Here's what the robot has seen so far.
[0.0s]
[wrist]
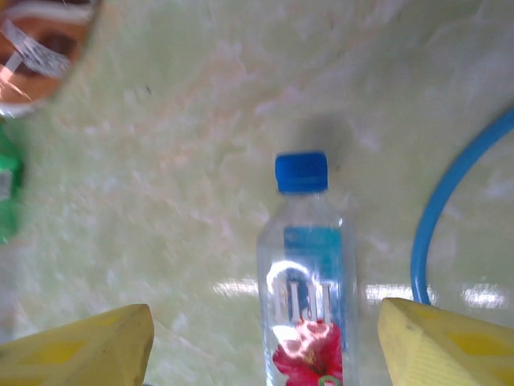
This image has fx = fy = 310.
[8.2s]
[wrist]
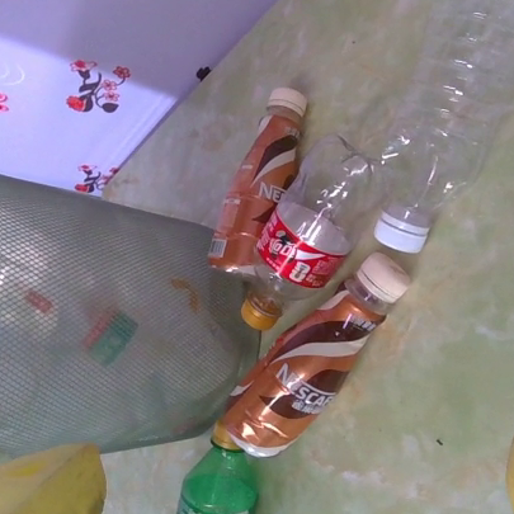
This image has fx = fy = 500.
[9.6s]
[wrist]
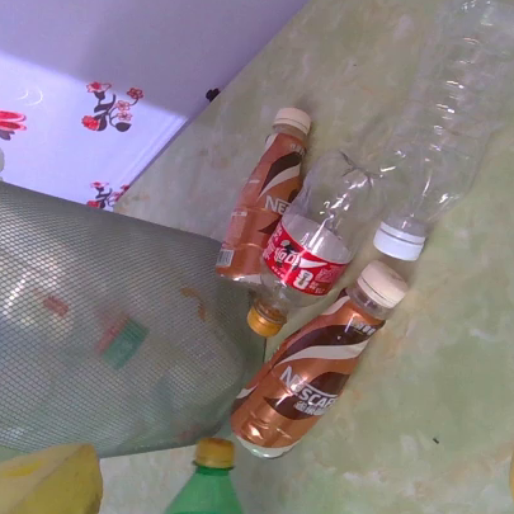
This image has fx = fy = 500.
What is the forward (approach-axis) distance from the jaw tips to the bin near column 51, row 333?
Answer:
22.6 centimetres
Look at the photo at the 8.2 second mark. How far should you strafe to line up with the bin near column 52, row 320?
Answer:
Left: 16.8 centimetres
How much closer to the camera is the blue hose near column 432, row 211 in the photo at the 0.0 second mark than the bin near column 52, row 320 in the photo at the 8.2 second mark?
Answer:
15.0 centimetres
